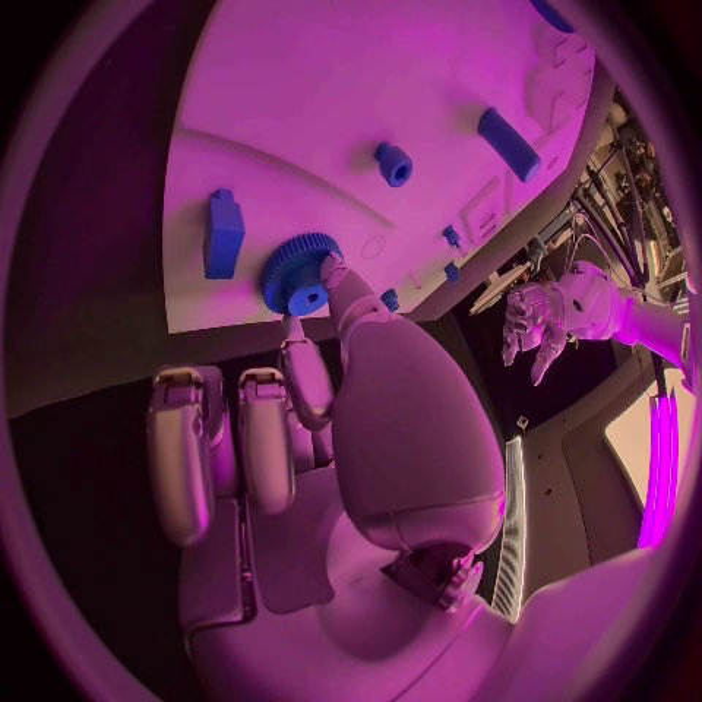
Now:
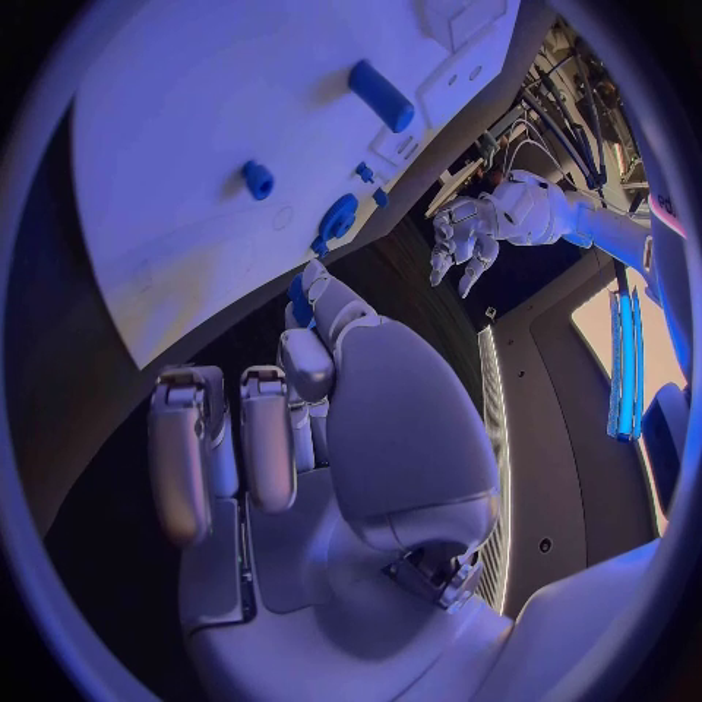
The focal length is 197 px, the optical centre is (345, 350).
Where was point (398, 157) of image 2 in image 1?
[478, 232]
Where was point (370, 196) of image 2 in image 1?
[442, 268]
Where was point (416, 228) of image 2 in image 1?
[457, 324]
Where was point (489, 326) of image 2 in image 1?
[519, 437]
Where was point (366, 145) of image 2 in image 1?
[459, 209]
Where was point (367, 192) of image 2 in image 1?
[443, 261]
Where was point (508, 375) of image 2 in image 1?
[534, 492]
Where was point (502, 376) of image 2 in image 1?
[527, 491]
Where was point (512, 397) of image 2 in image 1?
[536, 516]
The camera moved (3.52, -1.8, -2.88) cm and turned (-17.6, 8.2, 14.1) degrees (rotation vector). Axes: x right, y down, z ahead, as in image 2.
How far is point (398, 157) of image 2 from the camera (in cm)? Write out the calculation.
Same point in image 1: (478, 232)
Lens distortion: too large to triangulate
Estimated depth ≈ 19.8 cm
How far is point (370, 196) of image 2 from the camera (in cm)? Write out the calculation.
Same point in image 1: (442, 268)
Lens distortion: too large to triangulate
Estimated depth ≈ 27.2 cm
